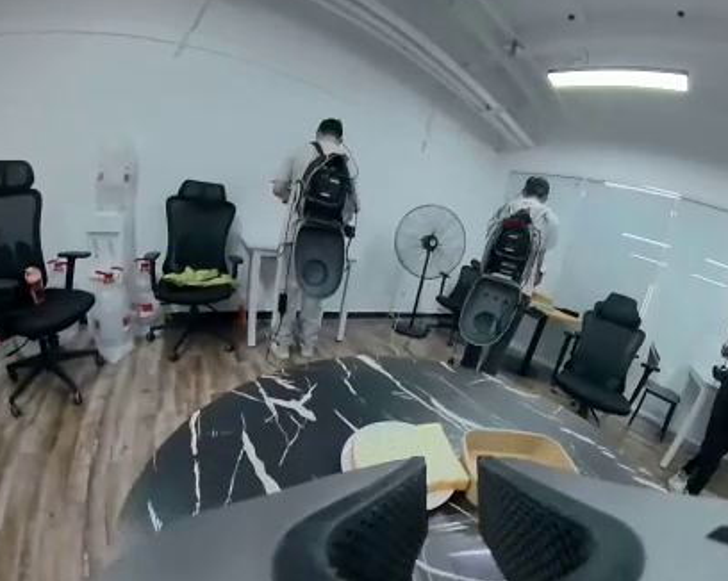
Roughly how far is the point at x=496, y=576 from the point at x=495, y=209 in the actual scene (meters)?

4.24 meters

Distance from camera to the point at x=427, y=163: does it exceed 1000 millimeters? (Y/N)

Y

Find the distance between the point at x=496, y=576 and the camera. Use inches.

6 inches

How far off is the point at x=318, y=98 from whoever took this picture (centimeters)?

221 centimeters

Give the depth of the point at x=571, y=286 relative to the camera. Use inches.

96 inches

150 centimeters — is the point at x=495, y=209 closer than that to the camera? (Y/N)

N

